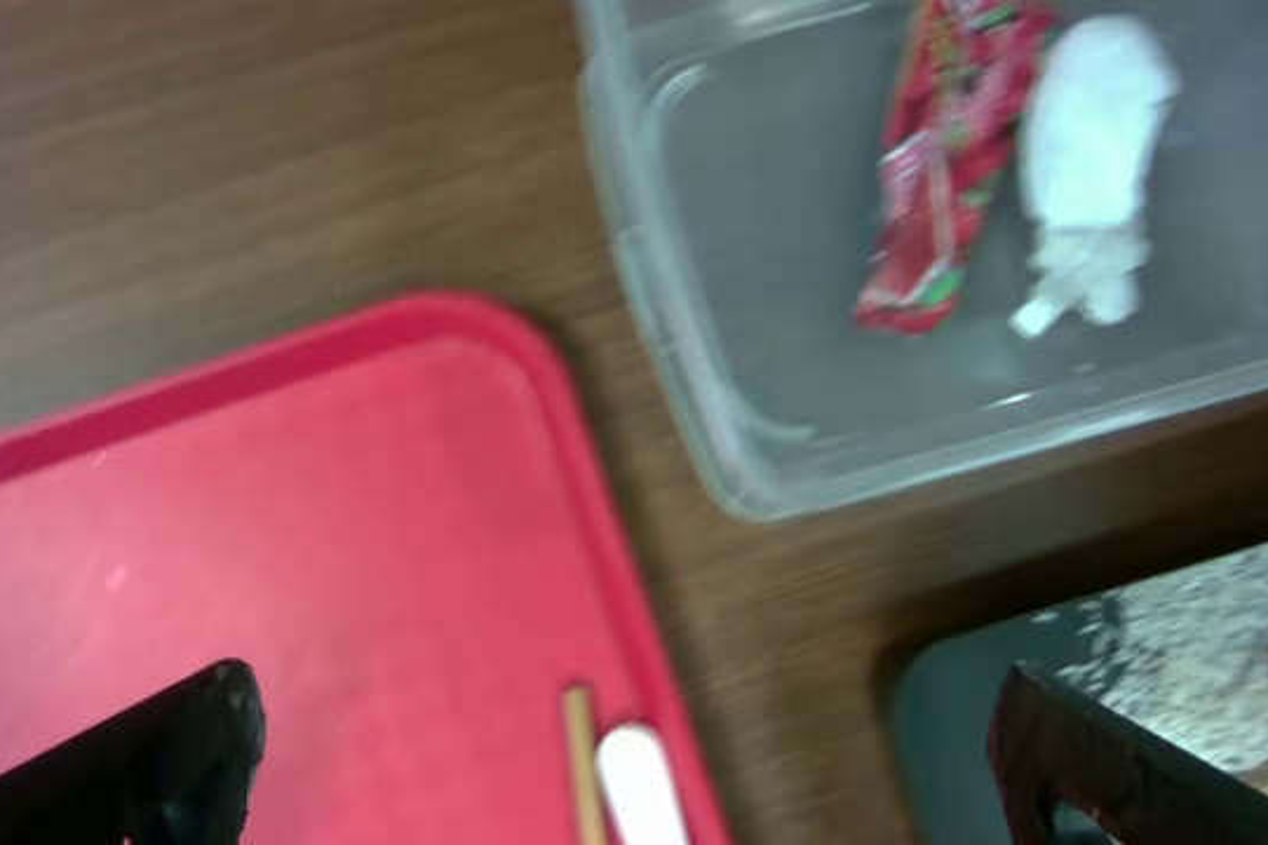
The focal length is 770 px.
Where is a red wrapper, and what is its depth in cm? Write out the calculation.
Position in the image: (978, 38)
Edge pixels: (883, 142), (996, 176)
Span in pixels = sqrt((996 - 883)**2 + (176 - 142)**2) = 118 px
True span ~ 4.3 cm
Distance = focal length * true span / span in pixels = 770 * 4.3 / 118 = 28.1 cm
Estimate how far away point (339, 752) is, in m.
0.264
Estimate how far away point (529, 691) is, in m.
0.268
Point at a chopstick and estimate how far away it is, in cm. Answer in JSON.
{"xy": [576, 695], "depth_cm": 26.4}
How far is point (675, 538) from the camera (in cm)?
27.7
